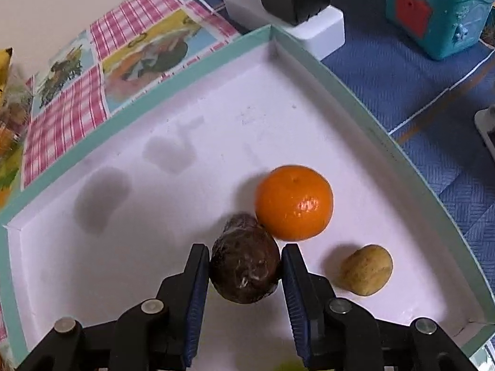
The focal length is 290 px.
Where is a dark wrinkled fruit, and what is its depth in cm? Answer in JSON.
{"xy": [244, 265], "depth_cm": 10.9}
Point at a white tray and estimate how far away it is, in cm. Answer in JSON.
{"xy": [113, 221], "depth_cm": 18.8}
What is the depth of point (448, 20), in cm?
14.1
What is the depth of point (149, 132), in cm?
20.9
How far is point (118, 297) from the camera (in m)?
0.17
